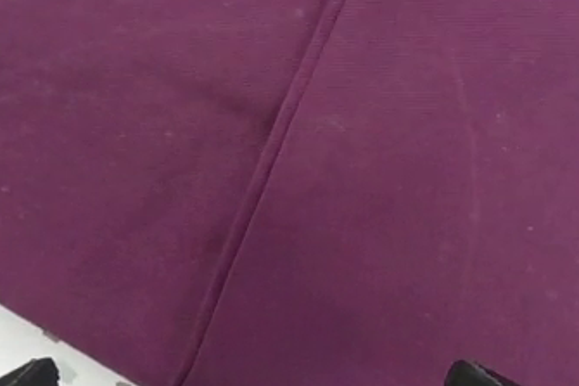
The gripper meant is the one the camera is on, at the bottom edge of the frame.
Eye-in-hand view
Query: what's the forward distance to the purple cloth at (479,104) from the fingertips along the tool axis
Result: 7.6 centimeters
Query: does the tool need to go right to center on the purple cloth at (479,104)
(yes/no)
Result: Yes
